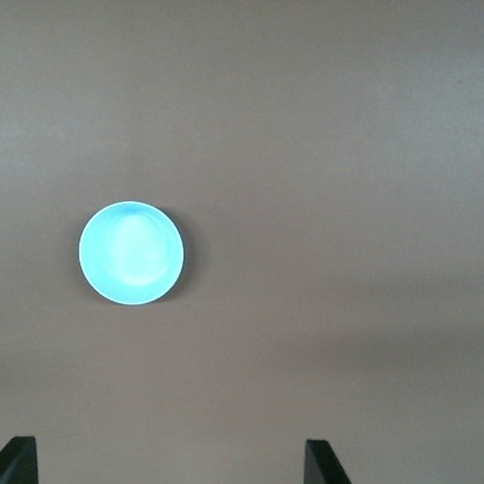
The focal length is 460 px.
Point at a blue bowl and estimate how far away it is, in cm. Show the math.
Position in the image: (129, 245)
Edge pixels: (79, 253), (182, 253)
Size in pixels = 182 − 79 = 103 px
Actual size ≈ 12.0 cm
Distance = focal length × actual size ÷ size in pixels = 460 × 12.0 ÷ 103 = 53.6 cm
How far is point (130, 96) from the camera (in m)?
0.533
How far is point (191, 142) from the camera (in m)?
0.542
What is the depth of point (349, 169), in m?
0.546
